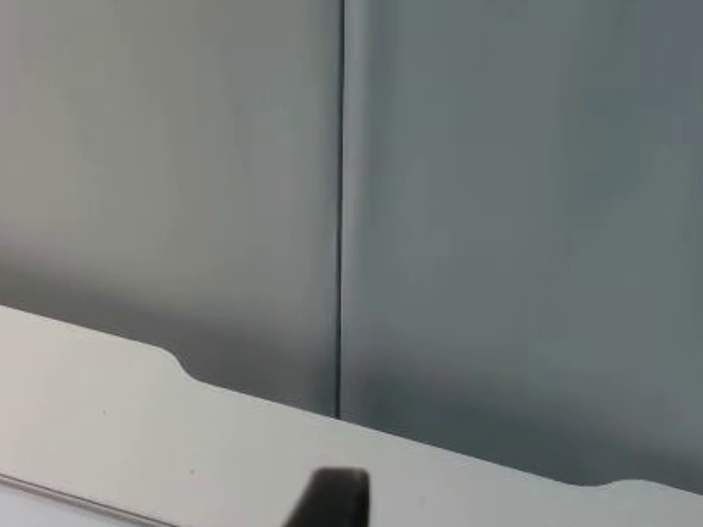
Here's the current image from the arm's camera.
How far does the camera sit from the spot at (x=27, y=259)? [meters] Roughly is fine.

1.05

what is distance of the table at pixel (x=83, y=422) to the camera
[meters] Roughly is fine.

0.88

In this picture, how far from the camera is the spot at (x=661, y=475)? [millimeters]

859

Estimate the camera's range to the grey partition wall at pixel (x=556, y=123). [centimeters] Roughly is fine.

74

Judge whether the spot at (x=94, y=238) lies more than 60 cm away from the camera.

yes

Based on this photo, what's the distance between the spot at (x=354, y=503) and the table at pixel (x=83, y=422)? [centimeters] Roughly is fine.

81

